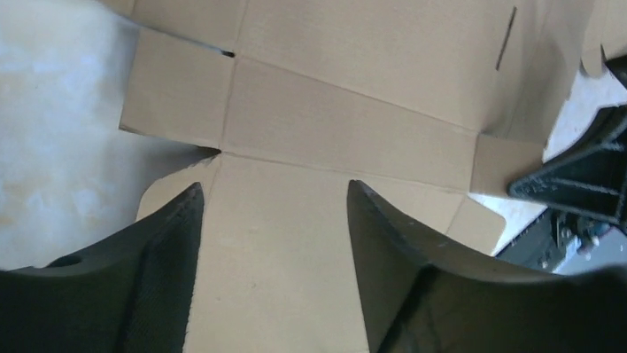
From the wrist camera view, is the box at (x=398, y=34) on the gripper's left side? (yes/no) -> no
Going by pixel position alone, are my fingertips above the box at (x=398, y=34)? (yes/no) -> no
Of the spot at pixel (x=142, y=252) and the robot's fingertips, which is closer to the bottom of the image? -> the spot at pixel (x=142, y=252)
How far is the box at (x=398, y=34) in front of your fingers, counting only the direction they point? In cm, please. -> 17.2 cm
